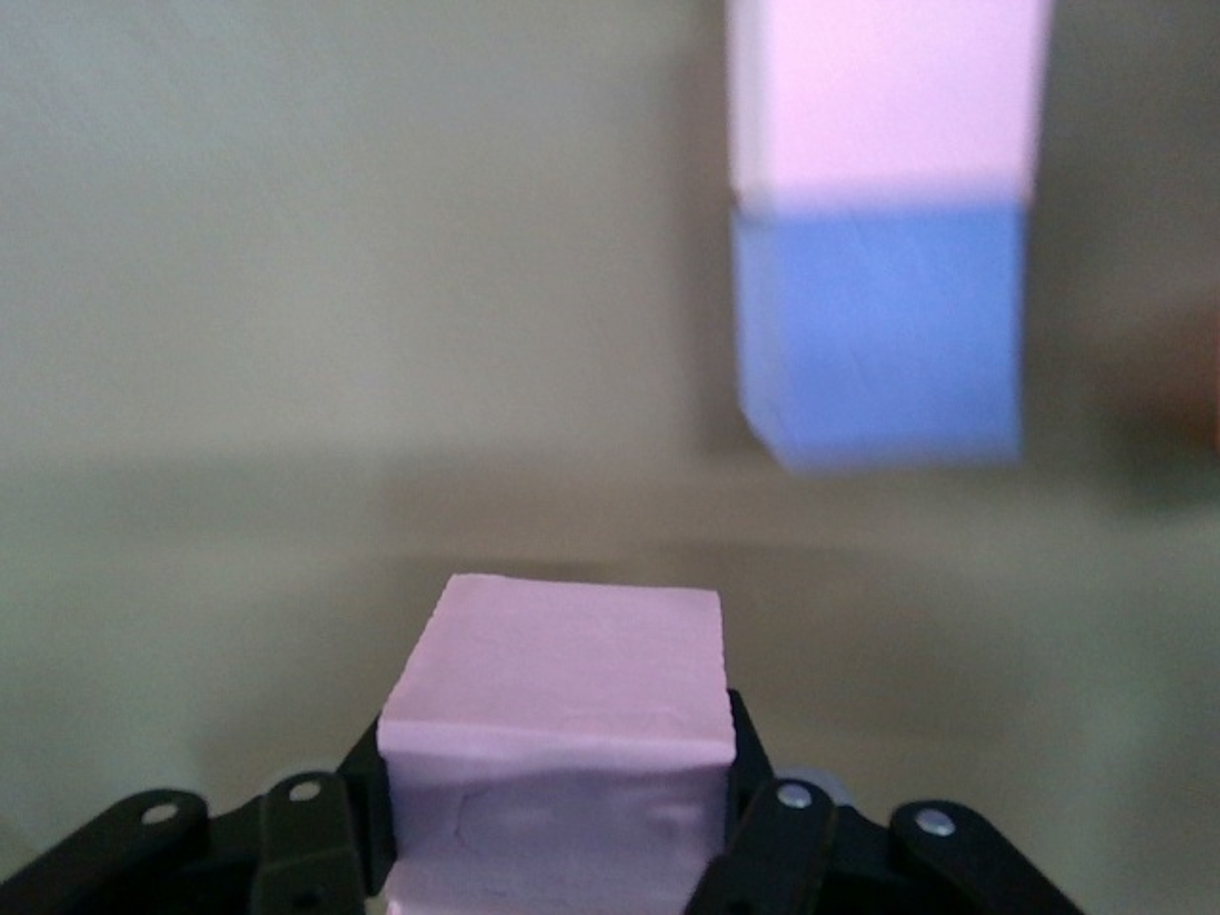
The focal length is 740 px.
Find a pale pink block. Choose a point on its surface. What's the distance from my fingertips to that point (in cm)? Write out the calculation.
Where the fingertips would meet: pixel (569, 745), depth ~ 16.4 cm
Pale pink block: pixel (557, 729), depth ~ 12.6 cm
Ahead = object depth - fingertip depth = 12.6 - 16.4 = -3.8 cm
Right of the fingertips ~ 0.0 cm
Down from the fingertips ~ -1.7 cm
Total distance = sqrt(ahead**2 + right**2 + down**2) = sqrt((-3.8)**2 + 0.0**2 + (-1.7)**2) = 4.2 cm
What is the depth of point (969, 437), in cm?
18.3
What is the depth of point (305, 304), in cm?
23.8
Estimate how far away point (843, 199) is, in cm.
17.1
